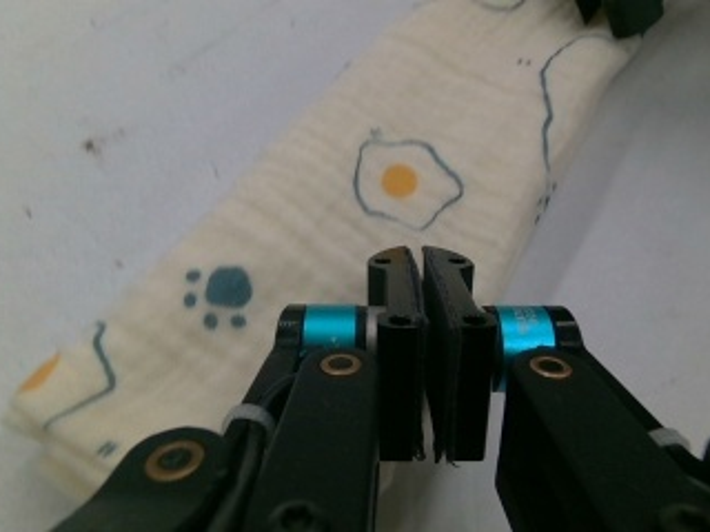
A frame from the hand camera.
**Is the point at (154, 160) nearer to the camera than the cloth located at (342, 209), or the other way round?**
cloth located at (342, 209)

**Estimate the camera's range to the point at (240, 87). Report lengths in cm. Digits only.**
16.6

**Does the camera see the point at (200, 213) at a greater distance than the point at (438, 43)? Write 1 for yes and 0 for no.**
0

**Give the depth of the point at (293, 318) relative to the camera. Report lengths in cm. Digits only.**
8.4

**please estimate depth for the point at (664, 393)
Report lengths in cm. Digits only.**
12.4

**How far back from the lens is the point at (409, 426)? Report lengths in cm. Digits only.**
8.0

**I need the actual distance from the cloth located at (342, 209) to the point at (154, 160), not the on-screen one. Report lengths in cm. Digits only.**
6.5

